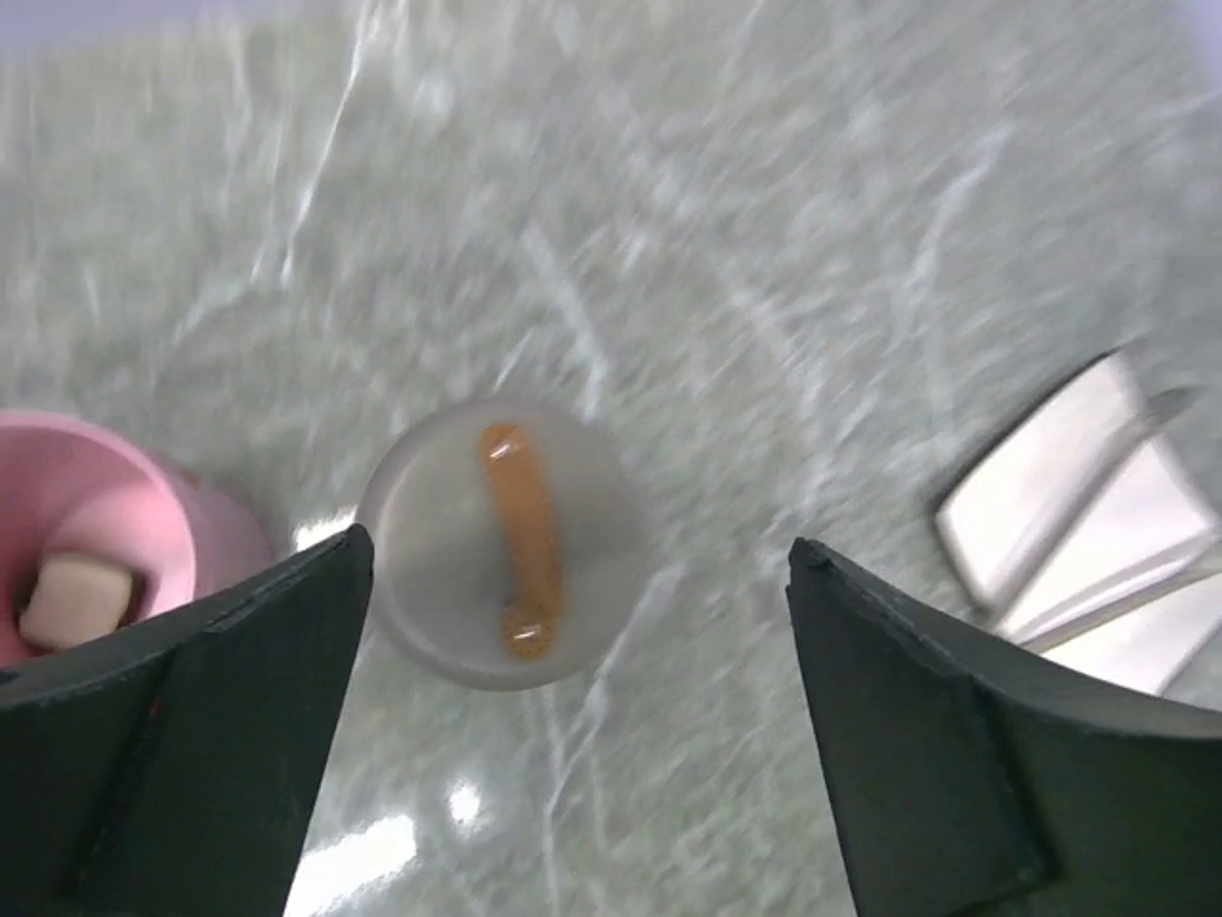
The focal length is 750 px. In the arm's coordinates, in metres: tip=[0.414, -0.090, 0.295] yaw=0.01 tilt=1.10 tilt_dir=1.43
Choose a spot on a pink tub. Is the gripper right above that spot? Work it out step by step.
Pink tub: pixel (96, 535)
Where the gripper would land: (499, 575)
Offset right in the picture ≈ -0.177 m
Offset up in the picture ≈ 0.021 m
Picture right, in the arm's axes = (cos(yaw), sin(yaw)) = (cos(0.01), sin(0.01)) = (1.000, 0.010)
Picture up, in the arm's axes = (-sin(yaw), cos(yaw)) = (-0.010, 1.000)
Move = offset right × picture right + offset up × picture up = -0.177 × (1.000, 0.010) + 0.021 × (-0.010, 1.000) = (-0.177, 0.019) m
New position = tip + move = (0.414, -0.090) + (-0.177, 0.019) = (0.237, -0.071) m
Length of the move = √((-0.177)² + 0.019²) = 0.178 m
Lined up (within 0.02 m)? 0.178 ≥ 0.02, so no
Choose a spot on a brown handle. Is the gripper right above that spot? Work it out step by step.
Brown handle: pixel (520, 541)
Where the gripper would land: (499, 575)
Offset right in the picture ≈ 0.006 m
Offset up in the picture ≈ 0.011 m
Picture right, in the arm's axes = (cos(yaw), sin(yaw)) = (cos(0.01), sin(0.01)) = (1.000, 0.010)
Picture up, in the arm's axes = (-sin(yaw), cos(yaw)) = (-0.010, 1.000)
Move = offset right × picture right + offset up × picture up = 0.006 × (1.000, 0.010) + 0.011 × (-0.010, 1.000) = (0.006, 0.011) m
New position = tip + move = (0.414, -0.090) + (0.006, 0.011) = (0.420, -0.079) m
Length of the move = √(0.006² + 0.011²) = 0.013 m
Lined up (within 0.02 m)? 0.013 < 0.02, so yes
